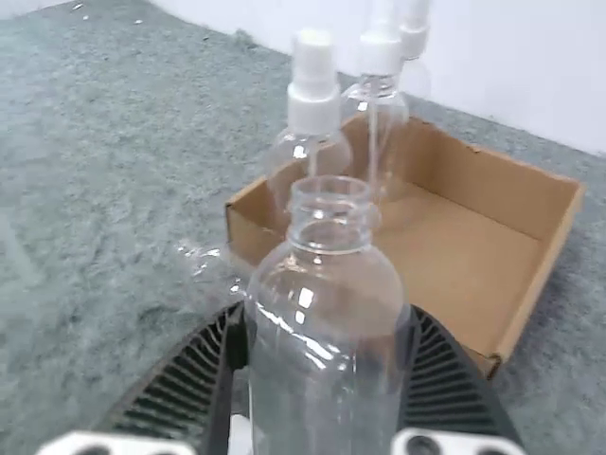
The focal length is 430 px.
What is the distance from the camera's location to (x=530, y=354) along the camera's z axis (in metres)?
0.231

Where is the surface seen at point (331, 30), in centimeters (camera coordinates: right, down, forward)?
(2.3, -22.4, 48.7)

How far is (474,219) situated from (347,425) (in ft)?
0.749

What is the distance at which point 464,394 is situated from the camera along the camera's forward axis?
0.087 meters

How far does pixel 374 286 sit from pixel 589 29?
0.365 m

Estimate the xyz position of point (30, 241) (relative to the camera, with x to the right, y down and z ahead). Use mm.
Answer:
(-181, 8, 277)

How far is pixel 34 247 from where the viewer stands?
0.895 ft

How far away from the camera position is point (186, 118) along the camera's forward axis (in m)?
0.399

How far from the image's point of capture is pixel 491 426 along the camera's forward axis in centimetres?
7.9

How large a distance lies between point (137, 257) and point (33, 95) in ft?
0.863

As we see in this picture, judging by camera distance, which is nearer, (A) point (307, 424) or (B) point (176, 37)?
(A) point (307, 424)

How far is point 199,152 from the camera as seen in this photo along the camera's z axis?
0.361 metres

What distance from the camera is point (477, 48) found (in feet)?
1.337

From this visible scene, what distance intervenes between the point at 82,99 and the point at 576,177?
44.7 cm

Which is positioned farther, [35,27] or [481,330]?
[35,27]

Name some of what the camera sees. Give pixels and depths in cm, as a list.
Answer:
- open bottle [327, 313]: 11.2 cm

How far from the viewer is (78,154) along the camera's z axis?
0.349 metres

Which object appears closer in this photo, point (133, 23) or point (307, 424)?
point (307, 424)
